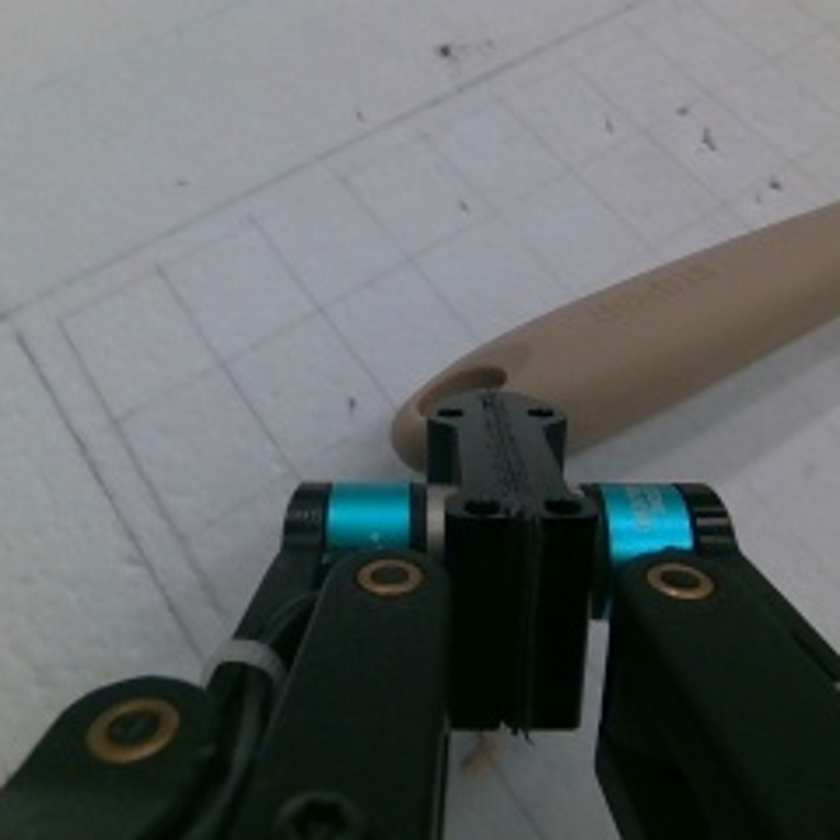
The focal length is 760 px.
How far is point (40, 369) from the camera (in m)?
0.131
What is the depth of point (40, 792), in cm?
4.9
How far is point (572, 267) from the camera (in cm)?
14.3
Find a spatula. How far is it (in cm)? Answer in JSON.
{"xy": [757, 299], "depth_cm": 11.3}
